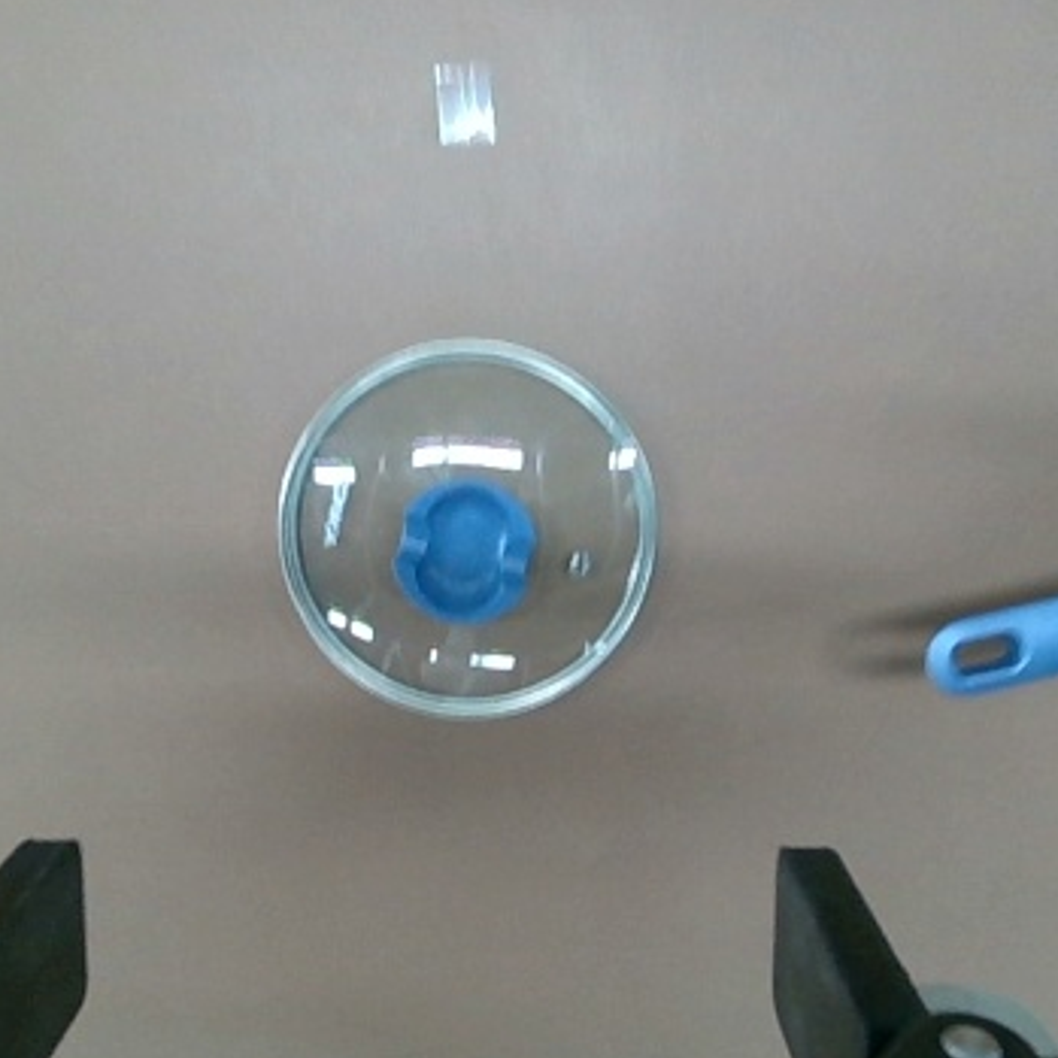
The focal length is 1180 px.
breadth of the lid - 0.17 m
